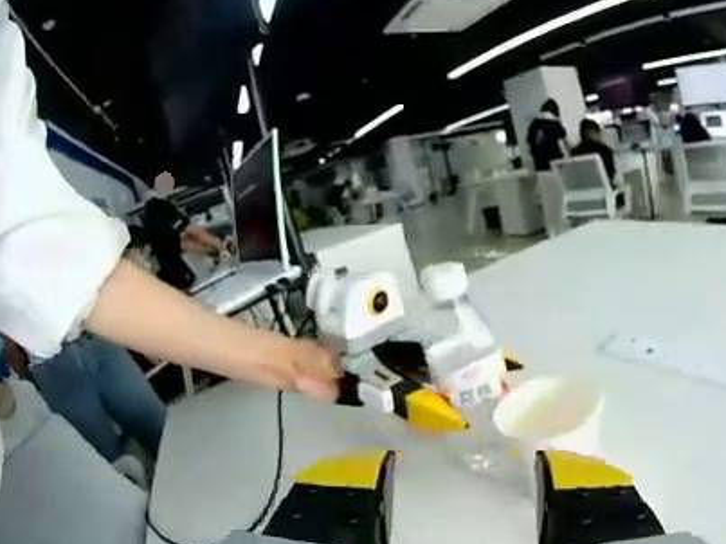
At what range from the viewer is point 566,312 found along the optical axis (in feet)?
1.624

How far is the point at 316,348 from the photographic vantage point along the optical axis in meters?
0.373

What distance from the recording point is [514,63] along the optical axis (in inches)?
185.21

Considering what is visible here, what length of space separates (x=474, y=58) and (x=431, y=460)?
17.680 ft

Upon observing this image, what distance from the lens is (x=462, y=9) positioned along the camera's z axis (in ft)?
8.886

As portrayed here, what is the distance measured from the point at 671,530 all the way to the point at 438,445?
22.5 cm

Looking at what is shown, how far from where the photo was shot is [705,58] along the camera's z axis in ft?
9.011

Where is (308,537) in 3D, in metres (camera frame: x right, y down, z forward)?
(-0.015, 0.054, 0.065)

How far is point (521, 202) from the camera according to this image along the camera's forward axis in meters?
3.963

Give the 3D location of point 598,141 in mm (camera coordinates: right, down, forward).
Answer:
(1809, -1080, 2472)

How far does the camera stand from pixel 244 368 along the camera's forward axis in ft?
1.137

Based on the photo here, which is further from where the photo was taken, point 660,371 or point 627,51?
point 627,51

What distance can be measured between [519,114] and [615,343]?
512.5 cm

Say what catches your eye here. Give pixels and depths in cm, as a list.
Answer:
- white cup [552,415]: 22.5 cm

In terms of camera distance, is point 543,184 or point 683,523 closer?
point 683,523

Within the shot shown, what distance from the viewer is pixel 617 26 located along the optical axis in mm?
3436

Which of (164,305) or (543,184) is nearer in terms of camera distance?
(164,305)

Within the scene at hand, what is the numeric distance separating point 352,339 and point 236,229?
669 millimetres
